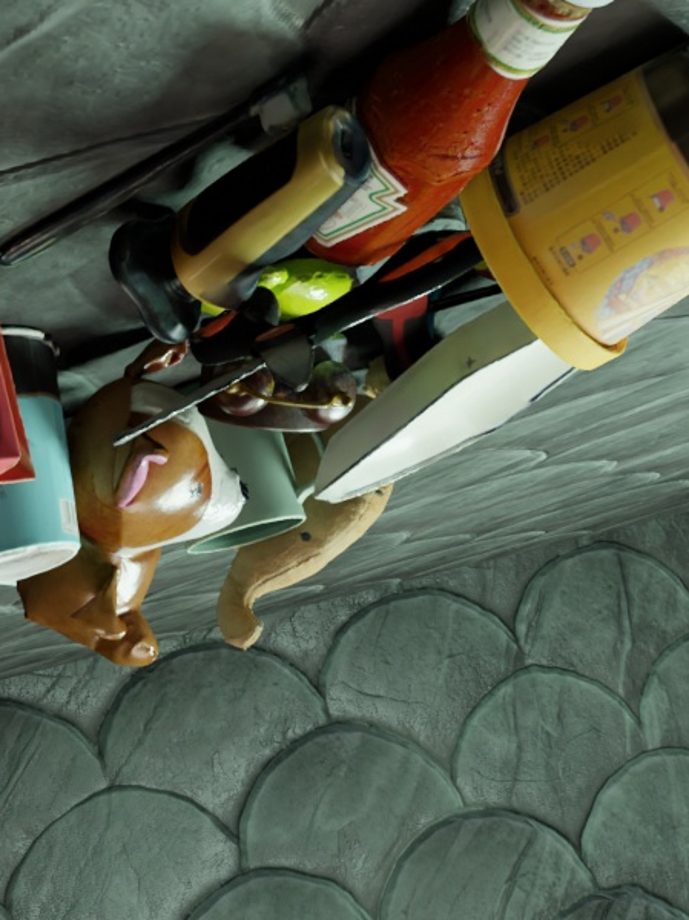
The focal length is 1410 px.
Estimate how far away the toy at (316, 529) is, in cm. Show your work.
Endpoints: (313, 439), (226, 642)
True span: about 16.3 cm
Span in the image = sqrt((313 - 226)^2 + (642 - 439)^2) = 221 px
Distance from the camera = focal length * true span / span in the image = 1410 * 16.3 / 221 = 104.0 cm
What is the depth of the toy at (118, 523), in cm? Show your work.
Endpoints: (186, 346), (44, 627)
True span: about 18.7 cm
Span in the image = sqrt((186 - 44)^2 + (627 - 346)^2) = 315 px
Distance from the camera = focal length * true span / span in the image = 1410 * 18.7 / 315 = 83.7 cm
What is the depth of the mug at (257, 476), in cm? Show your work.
Endpoints: (209, 418), (209, 553)
True span: about 9.3 cm
Span in the image = 553 - 418 = 135 px
Distance from the camera = focal length * true span / span in the image = 1410 * 9.3 / 135 = 97.1 cm
